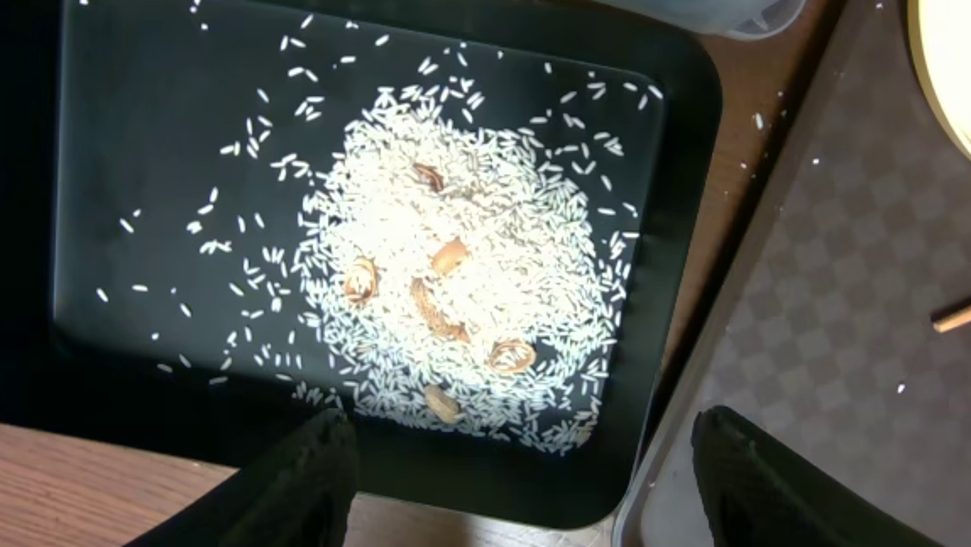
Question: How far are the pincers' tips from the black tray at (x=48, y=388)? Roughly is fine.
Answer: 10 in.

